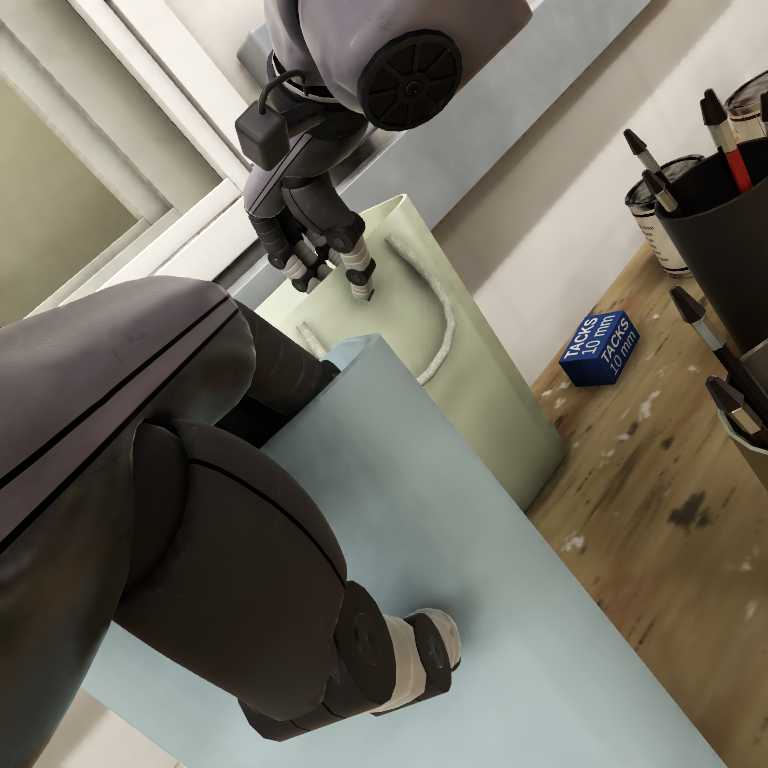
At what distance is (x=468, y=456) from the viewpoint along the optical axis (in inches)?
6.74

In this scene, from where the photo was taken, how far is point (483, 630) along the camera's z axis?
16.0 centimetres

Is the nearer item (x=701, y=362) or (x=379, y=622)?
(x=379, y=622)

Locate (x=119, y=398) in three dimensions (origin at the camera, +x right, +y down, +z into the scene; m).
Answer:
(-0.033, 0.002, 0.073)

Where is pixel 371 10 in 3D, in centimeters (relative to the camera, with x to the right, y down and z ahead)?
(-0.4, -13.4, 21.3)

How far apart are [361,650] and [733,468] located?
0.46 m

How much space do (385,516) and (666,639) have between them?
0.34 metres

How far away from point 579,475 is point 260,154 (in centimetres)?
42.4

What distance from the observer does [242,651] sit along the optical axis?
0.263 ft

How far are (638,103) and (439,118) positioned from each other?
430mm

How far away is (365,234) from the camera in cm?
57.8

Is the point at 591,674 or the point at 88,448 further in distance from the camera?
the point at 591,674

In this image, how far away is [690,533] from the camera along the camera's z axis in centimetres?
44.2

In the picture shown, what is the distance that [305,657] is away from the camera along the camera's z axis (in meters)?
0.09

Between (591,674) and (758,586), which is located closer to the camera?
(591,674)

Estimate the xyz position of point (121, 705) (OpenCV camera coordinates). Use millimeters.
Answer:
(-67, 83, 152)

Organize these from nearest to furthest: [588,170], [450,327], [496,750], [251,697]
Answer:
[251,697] < [496,750] < [450,327] < [588,170]

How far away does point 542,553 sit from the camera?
176 millimetres

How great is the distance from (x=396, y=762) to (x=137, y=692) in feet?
0.23

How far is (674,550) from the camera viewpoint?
440mm

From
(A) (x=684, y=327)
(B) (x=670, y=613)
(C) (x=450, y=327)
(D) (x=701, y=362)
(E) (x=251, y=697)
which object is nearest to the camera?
(E) (x=251, y=697)

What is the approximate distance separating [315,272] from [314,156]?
0.13m

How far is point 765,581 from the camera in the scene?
38.3 centimetres
